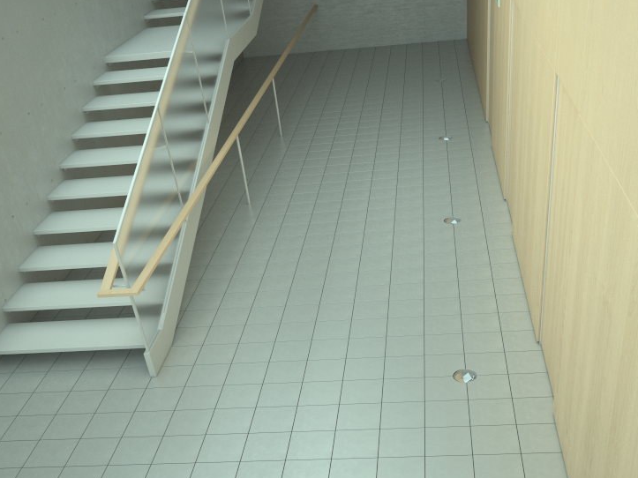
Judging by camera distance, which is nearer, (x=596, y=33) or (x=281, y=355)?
(x=596, y=33)

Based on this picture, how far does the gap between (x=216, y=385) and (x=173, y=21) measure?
838cm

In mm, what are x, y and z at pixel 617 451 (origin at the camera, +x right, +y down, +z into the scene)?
(1364, 940, 3247)

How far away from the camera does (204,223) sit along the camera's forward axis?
364 inches

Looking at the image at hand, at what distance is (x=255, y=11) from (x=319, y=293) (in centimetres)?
555

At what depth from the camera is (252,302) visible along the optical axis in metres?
7.28

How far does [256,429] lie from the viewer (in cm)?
539

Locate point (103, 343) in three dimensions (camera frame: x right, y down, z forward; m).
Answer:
(-1.84, 0.88, 6.51)

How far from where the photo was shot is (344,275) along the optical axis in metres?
7.57

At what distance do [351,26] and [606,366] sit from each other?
1449 centimetres

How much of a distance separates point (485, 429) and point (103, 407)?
9.85ft

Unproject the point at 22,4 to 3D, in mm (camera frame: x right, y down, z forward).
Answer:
(-2847, -2153, 8304)

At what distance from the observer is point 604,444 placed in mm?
3499

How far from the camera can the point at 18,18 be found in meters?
8.19

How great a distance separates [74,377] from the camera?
6.39 metres

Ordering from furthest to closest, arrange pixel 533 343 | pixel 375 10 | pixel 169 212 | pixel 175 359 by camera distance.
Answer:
pixel 375 10 → pixel 169 212 → pixel 175 359 → pixel 533 343

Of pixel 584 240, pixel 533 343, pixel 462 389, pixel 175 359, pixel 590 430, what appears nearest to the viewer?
pixel 590 430

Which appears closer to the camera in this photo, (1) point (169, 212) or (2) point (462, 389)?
(2) point (462, 389)

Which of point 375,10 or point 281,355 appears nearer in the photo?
point 281,355

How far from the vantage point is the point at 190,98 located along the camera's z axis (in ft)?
26.6

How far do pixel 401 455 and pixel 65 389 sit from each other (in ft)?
9.72

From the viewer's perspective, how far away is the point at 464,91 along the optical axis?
1330cm

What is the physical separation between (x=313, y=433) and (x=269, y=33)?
13.4 meters
